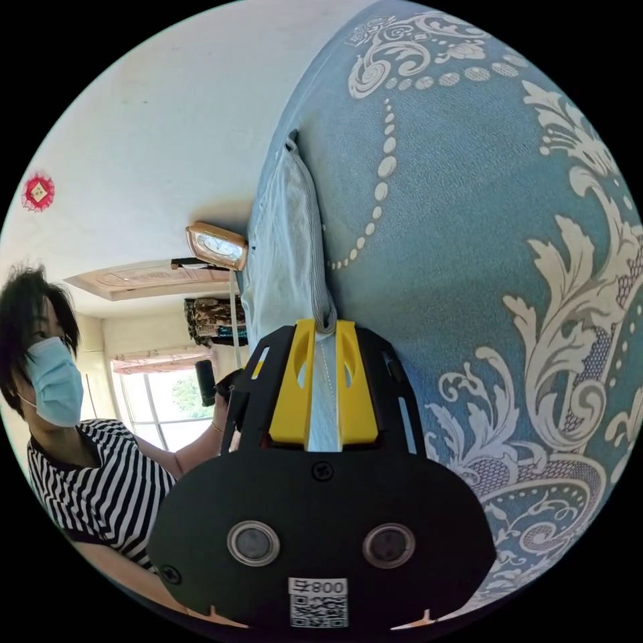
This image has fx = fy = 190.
Tell me how far into the scene pixel (453, 401) sits, measured from the camera. Tell me briefly. 0.103m from the camera.
What distance is there between pixel (384, 280) and pixel (460, 303)? Tell me briefly. I'd say 0.070m.
What's the depth to pixel (384, 280)? Tell me briefly. It's 0.154m away.
What's the camera depth reading for pixel (201, 250)? Tell me briefly. Maybe 1.078m.
Based on this photo, what's the distance between pixel (226, 178) and pixel (201, 250)? Tell me briefly. Around 0.651m.
